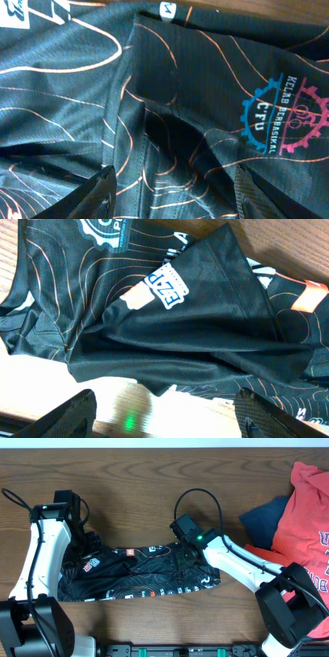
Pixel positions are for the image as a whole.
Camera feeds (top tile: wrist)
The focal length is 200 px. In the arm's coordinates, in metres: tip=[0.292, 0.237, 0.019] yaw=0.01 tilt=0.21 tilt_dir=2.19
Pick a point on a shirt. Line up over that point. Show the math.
Shirt: at (182, 91)
Going straight down, the gripper lands at: (179, 154)
Gap right in the image ≈ 0.000 m
Gap up in the image ≈ 0.039 m
Image right, in the arm's axes = (cos(yaw), sin(yaw)) = (cos(0.01), sin(0.01)) = (1.000, 0.010)
Image up, in the arm's axes = (-sin(yaw), cos(yaw)) = (-0.010, 1.000)
Move = gap right × image right + gap up × image up = 0.000 × (1.000, 0.010) + 0.039 × (-0.010, 1.000) = (0.000, 0.039) m
Target = tip + move = (0.292, 0.237) + (0.000, 0.039) = (0.292, 0.276) m
Length of the move = √(0.000² + 0.039²) = 0.039 m
Already lined up (within 0.02 m)? 0.039 ≥ 0.02, so no
